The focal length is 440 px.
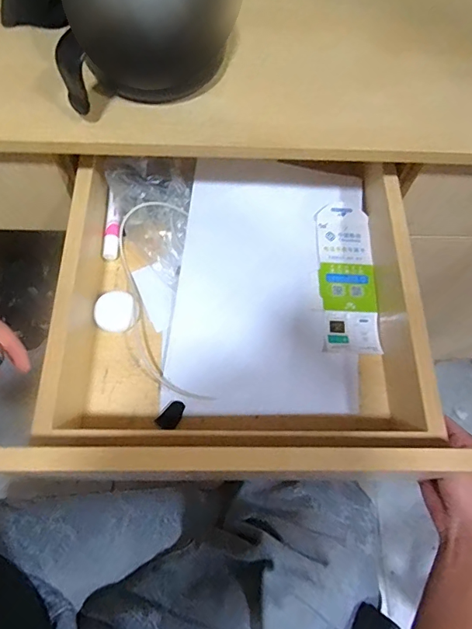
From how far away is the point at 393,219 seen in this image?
1.547 feet

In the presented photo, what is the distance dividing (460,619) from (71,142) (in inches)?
21.33

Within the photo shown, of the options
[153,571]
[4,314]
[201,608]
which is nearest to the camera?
[201,608]

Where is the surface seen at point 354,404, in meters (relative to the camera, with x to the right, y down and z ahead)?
(0.125, 0.096, 0.461)

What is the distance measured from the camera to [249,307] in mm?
500

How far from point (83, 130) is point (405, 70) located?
0.348 meters

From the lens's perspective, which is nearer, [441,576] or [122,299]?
[441,576]

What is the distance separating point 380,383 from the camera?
1.564 ft

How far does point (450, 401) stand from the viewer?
106.2 cm

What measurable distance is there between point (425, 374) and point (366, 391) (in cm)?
8.0

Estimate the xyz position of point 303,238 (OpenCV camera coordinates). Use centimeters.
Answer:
(8.1, -9.1, 52.2)

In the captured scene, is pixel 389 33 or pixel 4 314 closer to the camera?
pixel 389 33

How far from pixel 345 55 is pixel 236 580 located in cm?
54.4

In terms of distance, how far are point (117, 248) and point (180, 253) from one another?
77mm

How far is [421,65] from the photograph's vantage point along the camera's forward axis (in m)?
0.481

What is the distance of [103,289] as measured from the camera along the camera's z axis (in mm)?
504

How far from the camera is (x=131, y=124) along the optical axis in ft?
1.386

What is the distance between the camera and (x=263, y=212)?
53.0 centimetres

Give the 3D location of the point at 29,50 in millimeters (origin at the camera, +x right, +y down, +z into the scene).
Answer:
(-219, -279, 461)

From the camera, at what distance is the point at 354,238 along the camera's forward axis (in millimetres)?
527

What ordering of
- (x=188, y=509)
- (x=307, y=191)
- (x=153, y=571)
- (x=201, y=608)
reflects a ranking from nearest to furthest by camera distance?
1. (x=201, y=608)
2. (x=153, y=571)
3. (x=188, y=509)
4. (x=307, y=191)

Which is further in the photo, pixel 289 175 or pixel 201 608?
pixel 289 175

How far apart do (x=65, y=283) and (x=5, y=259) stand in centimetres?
72.9
